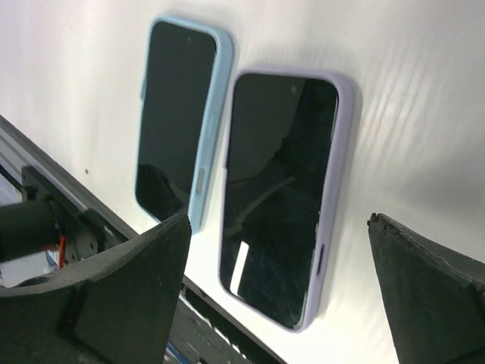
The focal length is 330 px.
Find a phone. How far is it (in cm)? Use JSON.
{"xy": [292, 111], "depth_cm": 17.1}
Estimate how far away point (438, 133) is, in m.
0.142
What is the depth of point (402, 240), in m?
0.109
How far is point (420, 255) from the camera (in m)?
0.095
